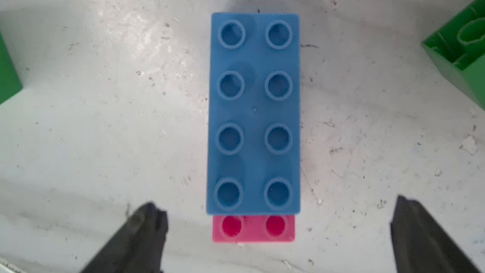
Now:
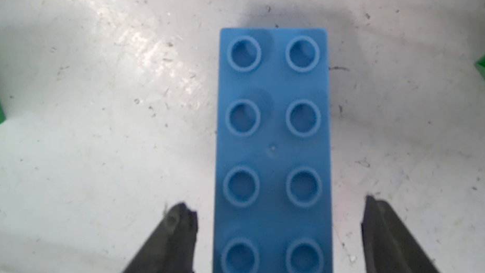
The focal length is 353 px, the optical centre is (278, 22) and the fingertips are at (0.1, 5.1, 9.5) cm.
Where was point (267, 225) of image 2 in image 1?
[249, 168]
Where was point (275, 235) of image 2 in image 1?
[256, 175]
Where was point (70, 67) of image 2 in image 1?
[80, 44]
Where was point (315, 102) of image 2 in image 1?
[289, 74]
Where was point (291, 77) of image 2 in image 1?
[270, 53]
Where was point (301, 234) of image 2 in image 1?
[276, 174]
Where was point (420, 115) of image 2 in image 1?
[376, 85]
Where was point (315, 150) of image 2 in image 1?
[288, 111]
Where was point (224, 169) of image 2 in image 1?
[216, 126]
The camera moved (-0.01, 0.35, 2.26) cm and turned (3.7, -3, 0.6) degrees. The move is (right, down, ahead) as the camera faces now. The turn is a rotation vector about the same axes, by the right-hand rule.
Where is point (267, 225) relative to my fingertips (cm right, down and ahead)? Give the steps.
Same point in image 1: (249, 168)
Lens distortion: small
With the camera's turn undone = (249, 168) rotated by (-3.7, 3, -0.6) degrees = (269, 195)
Disparity in y = 195 - 225 = -30 px
Pixels from centre = 195 - 22 = 173 px
Depth = (focal length * move down - pixels from centre * move ahead) / disparity = (353 * 0.35 - 173 * 2.26) / (-30) = (123.55 - 390.98) / (-30) = -267.43 / (-30) = 8.9 cm
Right of the camera ~ -0.3 cm
Down from the camera ~ 4.8 cm
Offset = (right, down, depth) - fingertips = (-0.3, 4.8, 8.9) - (0.1, 5.1, 9.5) = (-0.4, -0.3, -0.6) cm
Between the fingers? yes
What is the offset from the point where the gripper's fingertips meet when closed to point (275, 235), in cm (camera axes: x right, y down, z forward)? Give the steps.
Same point in image 1: (256, 175)
Lens distortion: small
With the camera's turn undone = (256, 175) rotated by (-3.7, 3, -0.6) degrees = (276, 203)
Disparity in y = 203 - 235 = -32 px
Pixels from centre = 203 - 22 = 181 px
Depth = (focal length * move down - pixels from centre * move ahead) / disparity = (353 * 0.35 - 181 * 2.26) / (-32) = (123.55 - 409.06) / (-32) = -285.51 / (-32) = 8.9 cm
Right of the camera ~ -0.1 cm
Down from the camera ~ 5.0 cm
Offset = (right, down, depth) - fingertips = (-0.1, 5.0, 8.9) - (0.1, 5.1, 9.5) = (-0.2, -0.1, -0.6) cm
Between the fingers? yes
